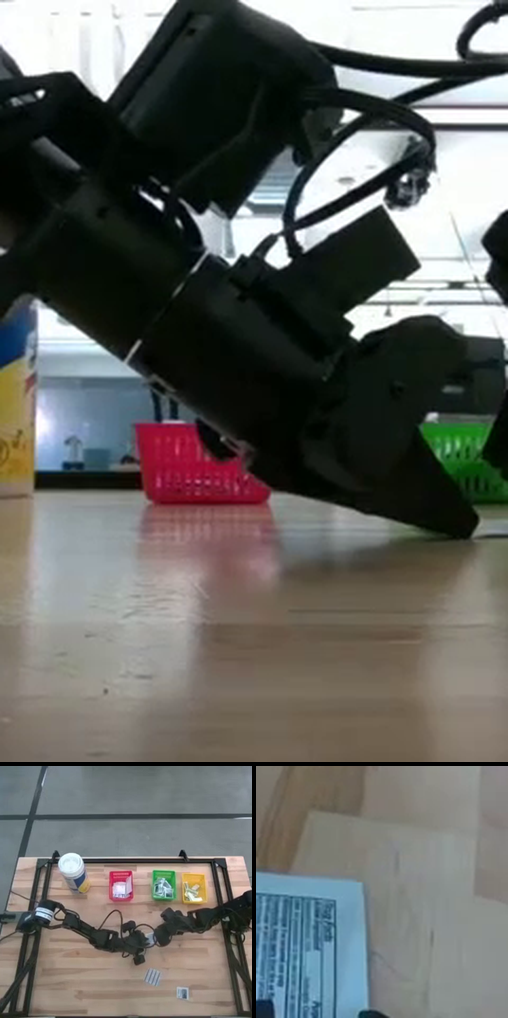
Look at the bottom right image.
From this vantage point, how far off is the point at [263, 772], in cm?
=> 15.9 centimeters, roughly.
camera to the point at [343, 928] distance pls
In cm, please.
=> About 12.9 centimeters from the camera.
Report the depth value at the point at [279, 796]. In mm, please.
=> Around 154 millimeters.
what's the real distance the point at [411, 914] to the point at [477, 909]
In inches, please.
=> ~0.6 inches
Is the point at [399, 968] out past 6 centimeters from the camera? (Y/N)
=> Y.
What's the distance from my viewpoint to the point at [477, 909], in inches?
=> Close to 5.4 inches.
